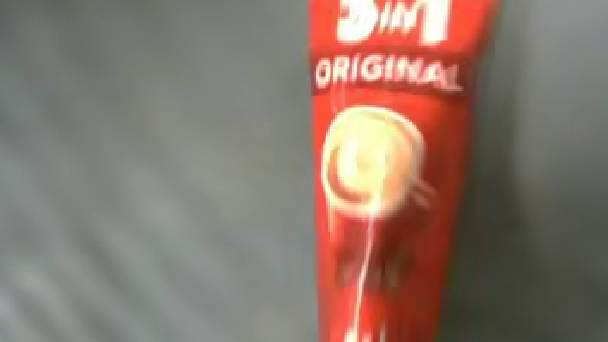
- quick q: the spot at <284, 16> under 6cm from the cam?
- No
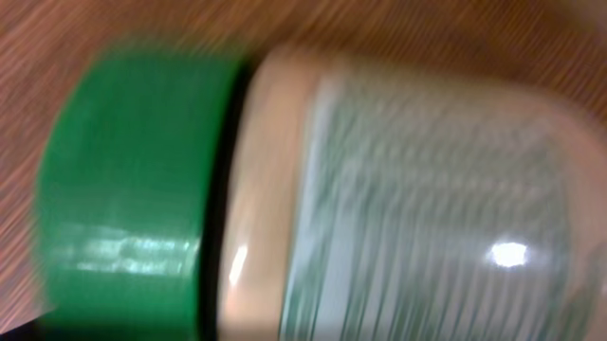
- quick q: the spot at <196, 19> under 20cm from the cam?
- Yes
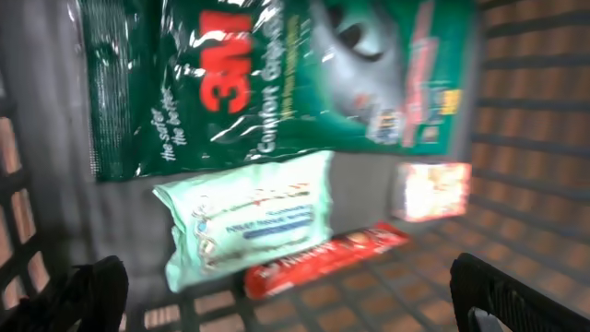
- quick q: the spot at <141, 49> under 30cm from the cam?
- Yes
